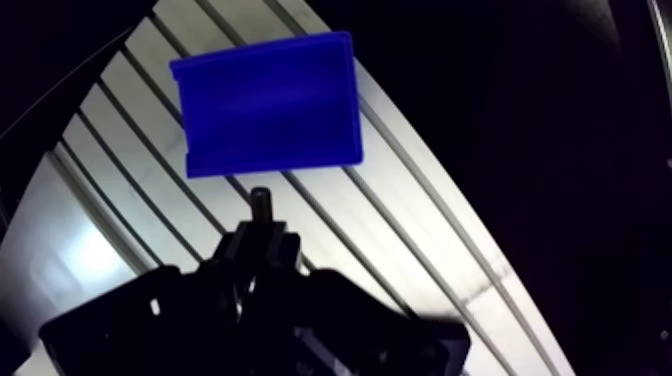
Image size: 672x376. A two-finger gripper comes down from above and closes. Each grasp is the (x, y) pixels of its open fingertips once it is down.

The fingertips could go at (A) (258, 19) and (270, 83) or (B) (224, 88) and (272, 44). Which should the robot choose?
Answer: A

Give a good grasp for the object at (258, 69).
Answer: [[263, 108], [272, 175]]

